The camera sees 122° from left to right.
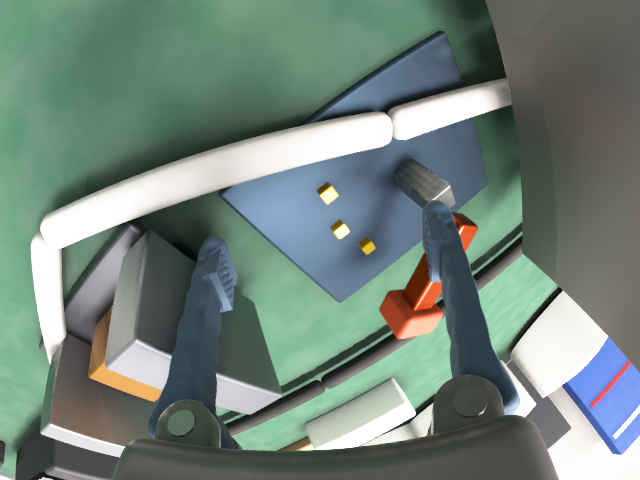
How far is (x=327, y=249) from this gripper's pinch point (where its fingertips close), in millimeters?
57

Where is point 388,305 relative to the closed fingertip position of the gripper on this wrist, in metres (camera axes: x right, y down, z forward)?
(0.045, 0.045, 0.027)

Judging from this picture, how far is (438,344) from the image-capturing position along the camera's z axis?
1.528 ft

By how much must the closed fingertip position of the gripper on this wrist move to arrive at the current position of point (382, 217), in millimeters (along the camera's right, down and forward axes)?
(47, -19, 59)

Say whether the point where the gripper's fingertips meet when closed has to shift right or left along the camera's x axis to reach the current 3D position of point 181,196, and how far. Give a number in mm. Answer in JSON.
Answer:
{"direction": "left", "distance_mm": 75}

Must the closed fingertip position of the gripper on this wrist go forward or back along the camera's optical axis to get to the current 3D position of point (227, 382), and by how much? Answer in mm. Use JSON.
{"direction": "back", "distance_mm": 42}

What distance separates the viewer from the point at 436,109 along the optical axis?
0.169 m

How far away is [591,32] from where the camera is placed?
0.064m

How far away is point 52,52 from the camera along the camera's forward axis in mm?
93

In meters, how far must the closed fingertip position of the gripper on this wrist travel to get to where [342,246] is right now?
0.063

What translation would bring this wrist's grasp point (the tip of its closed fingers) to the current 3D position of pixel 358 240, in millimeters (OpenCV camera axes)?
(28, -1, 64)

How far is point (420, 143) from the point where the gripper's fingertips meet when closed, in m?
0.106

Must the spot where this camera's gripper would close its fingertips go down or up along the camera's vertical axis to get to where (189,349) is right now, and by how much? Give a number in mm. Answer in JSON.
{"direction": "down", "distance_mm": 39}

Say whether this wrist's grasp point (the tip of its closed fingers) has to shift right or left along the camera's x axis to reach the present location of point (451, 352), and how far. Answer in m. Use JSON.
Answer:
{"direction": "right", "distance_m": 0.043}

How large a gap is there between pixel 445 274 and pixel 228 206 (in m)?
0.139

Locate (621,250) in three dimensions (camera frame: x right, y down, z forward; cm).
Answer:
(18.6, 0.6, 11.9)

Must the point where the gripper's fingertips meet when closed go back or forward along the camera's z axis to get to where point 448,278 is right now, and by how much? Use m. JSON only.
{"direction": "back", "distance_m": 0.063}

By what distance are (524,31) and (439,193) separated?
0.111m

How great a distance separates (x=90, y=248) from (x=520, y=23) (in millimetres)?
287

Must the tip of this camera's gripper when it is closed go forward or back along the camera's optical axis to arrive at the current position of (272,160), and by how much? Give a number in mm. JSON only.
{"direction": "back", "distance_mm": 24}
